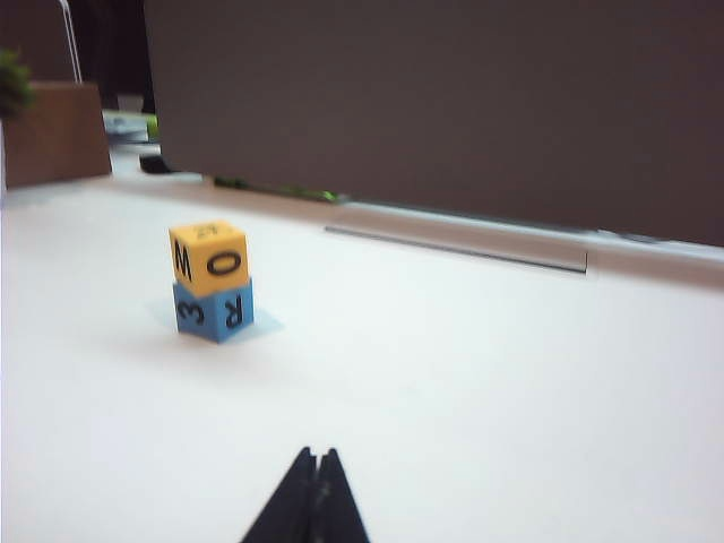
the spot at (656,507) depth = 313 millimeters
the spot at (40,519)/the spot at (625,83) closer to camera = The spot at (40,519)
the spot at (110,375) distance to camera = 419 millimeters
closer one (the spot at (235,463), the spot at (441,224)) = The spot at (235,463)
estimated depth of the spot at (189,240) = 434 millimeters
